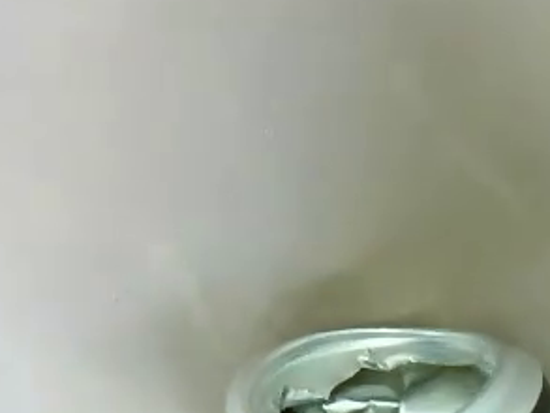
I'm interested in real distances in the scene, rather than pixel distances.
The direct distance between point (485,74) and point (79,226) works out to 9cm.
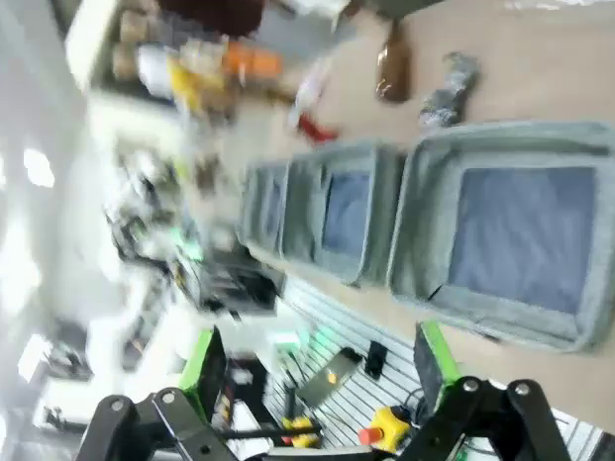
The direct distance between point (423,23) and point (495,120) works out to 30cm.
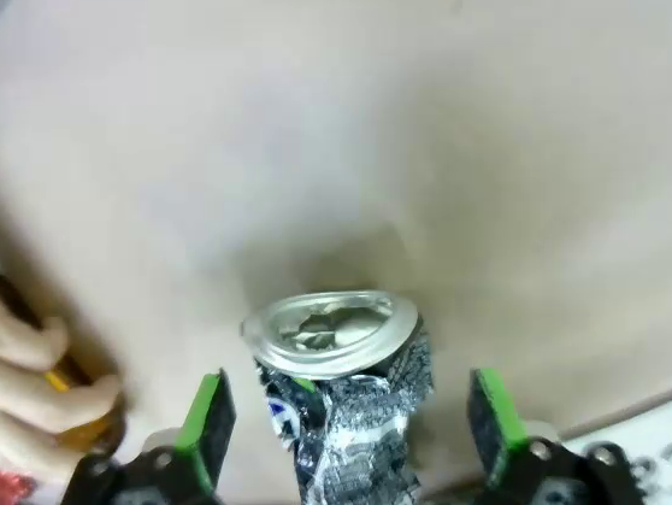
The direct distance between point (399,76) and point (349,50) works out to 2cm.
